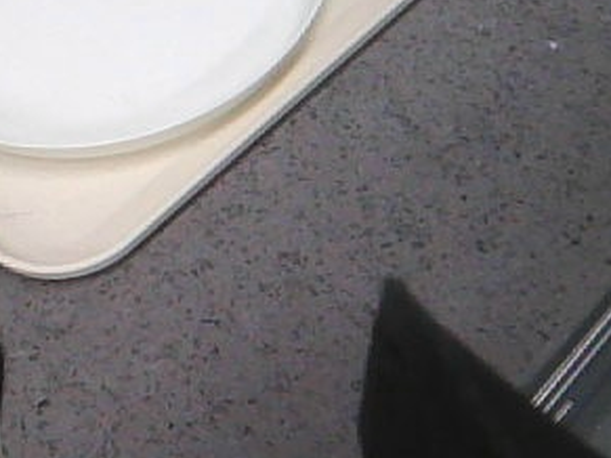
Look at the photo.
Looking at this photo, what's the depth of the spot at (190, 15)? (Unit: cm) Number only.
37.3
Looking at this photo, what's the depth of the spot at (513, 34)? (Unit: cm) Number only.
37.2
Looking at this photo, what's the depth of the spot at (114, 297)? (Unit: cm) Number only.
32.4
